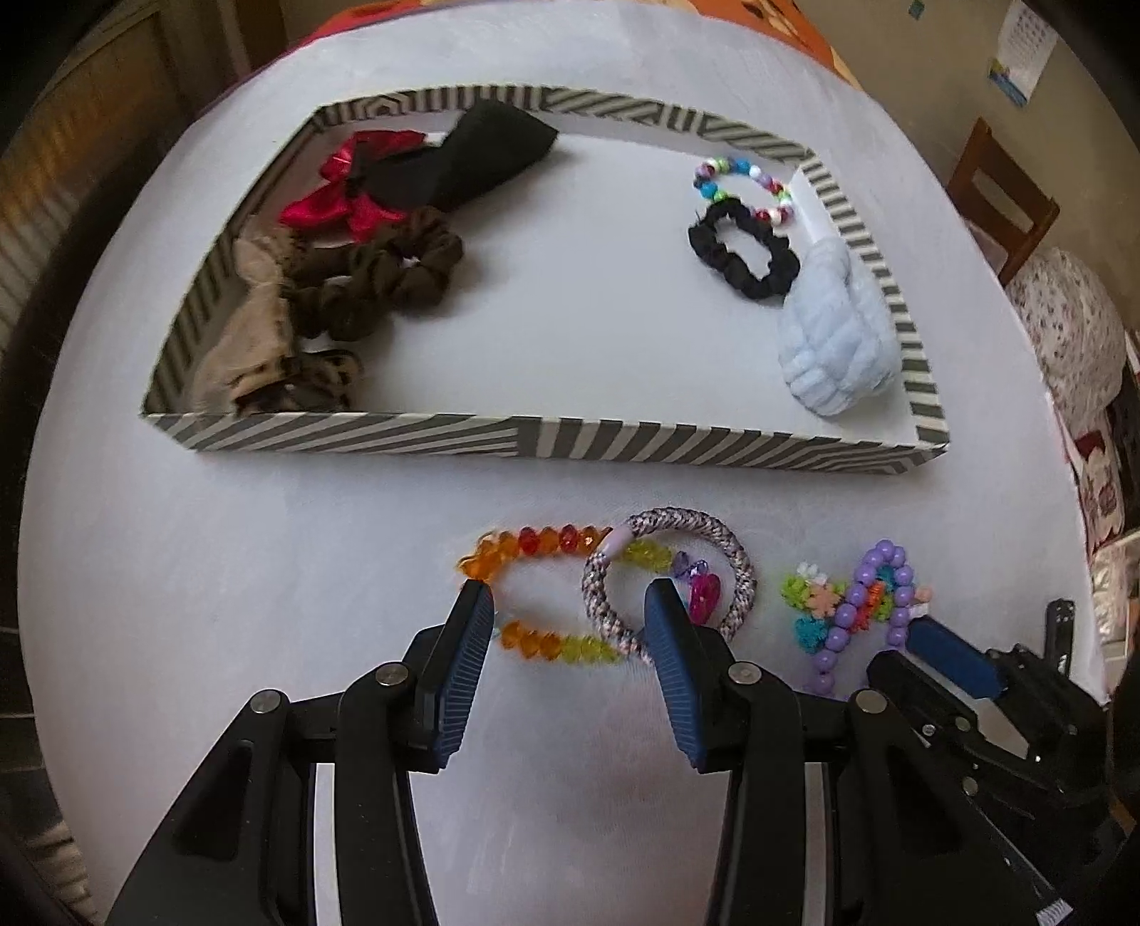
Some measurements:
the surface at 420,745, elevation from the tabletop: 0.069 meters.
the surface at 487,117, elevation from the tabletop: 0.037 meters.
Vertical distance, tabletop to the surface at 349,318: 0.021 meters.
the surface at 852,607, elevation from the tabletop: 0.019 meters.
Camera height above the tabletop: 0.145 meters.
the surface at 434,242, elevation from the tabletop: 0.021 meters.
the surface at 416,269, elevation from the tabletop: 0.019 meters.
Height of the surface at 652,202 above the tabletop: 0.000 meters.
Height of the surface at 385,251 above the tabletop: 0.024 meters.
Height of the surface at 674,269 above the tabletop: 0.000 meters.
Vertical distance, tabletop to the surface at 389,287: 0.017 meters.
